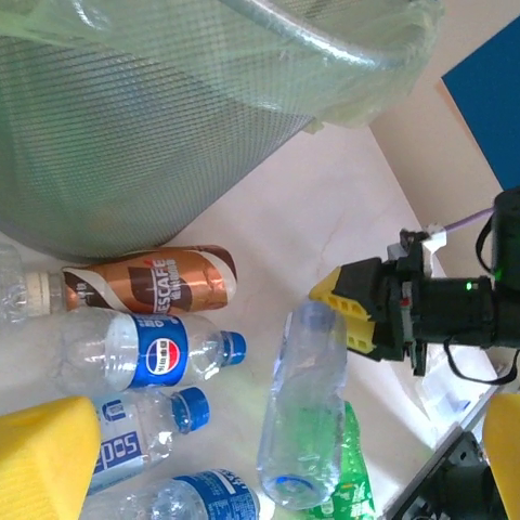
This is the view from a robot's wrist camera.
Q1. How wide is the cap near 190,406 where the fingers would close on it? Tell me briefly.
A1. The true width of the cap near 190,406 is 1.1 in.

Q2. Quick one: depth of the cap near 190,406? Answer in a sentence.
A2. Along the camera's viewing axis, the cap near 190,406 is 12.6 in out.

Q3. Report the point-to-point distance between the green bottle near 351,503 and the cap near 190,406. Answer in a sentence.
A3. Measured point to point, the green bottle near 351,503 and the cap near 190,406 are 6.4 in apart.

